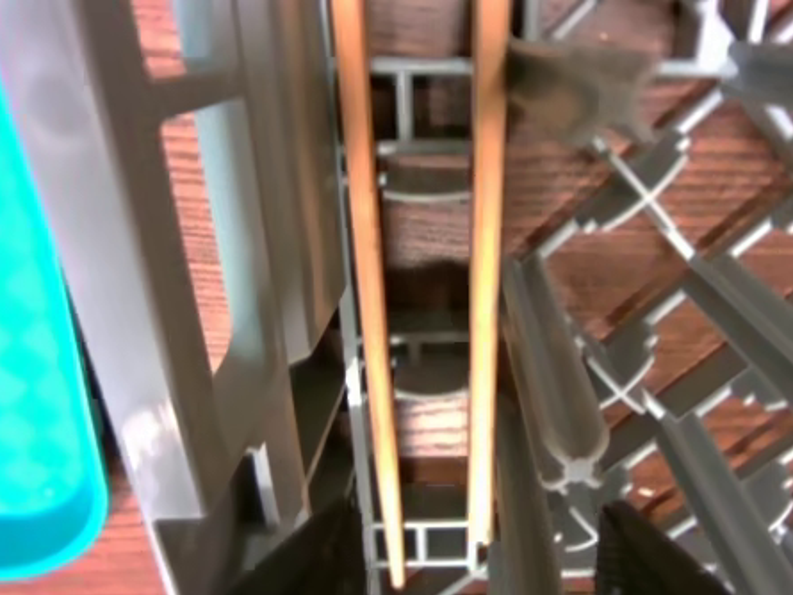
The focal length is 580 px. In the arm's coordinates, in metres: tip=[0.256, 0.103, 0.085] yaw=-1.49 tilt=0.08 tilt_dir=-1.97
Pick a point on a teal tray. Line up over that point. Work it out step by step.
Teal tray: at (9, 480)
Spot straight below the gripper: (459, 319)
Error right in the image ~ -0.156 m
Error up in the image ~ -0.067 m
Image right, in the arm's axes = (cos(yaw), sin(yaw)) = (cos(-1.49), sin(-1.49)) = (0.081, -0.997)
Image up, in the arm's axes = (-sin(yaw), cos(yaw)) = (0.997, 0.081)
Move = error right * image right + error up * image up = -0.156 * (0.081, -0.997) + (-0.067) * (0.997, 0.081) = (-0.079, 0.150) m
Goal = tip + move = (0.256, 0.103) + (-0.079, 0.150) = (0.177, 0.253) m
Distance to move = sqrt((-0.079)**2 + 0.150**2) = 0.170 m
Lined up before the move (within 0.02 m)? 0.170 >= 0.02, so no
